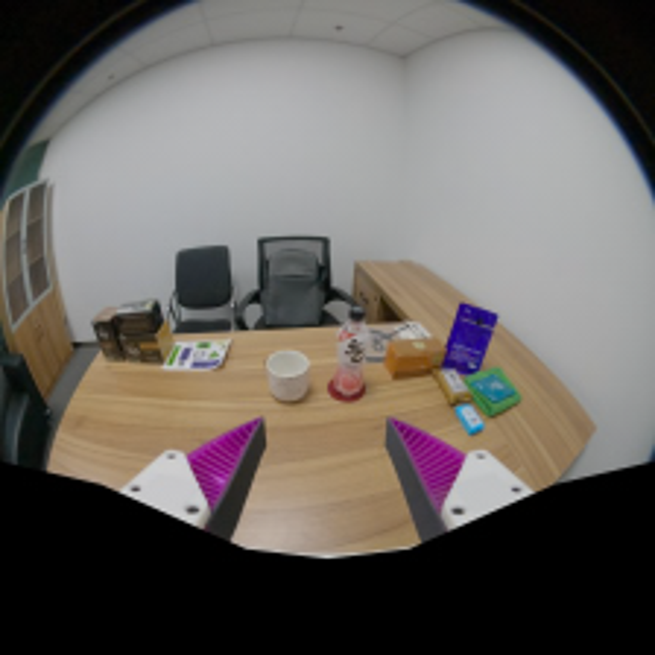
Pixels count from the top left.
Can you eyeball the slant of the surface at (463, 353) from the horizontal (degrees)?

Around 67 degrees

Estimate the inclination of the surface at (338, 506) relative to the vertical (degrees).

Around 90 degrees

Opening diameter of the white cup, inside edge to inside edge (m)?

Around 0.08 meters

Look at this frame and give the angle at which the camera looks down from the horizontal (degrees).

Around 31 degrees

